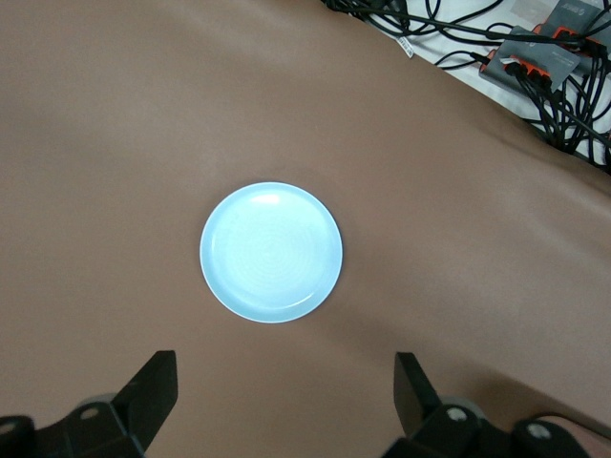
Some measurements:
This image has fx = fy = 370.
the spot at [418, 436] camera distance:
92 millimetres
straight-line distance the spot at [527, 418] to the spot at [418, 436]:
564 millimetres
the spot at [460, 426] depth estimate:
100 millimetres
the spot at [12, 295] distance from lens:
498 millimetres
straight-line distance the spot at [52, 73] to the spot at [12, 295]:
301 millimetres
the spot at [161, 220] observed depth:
495 millimetres
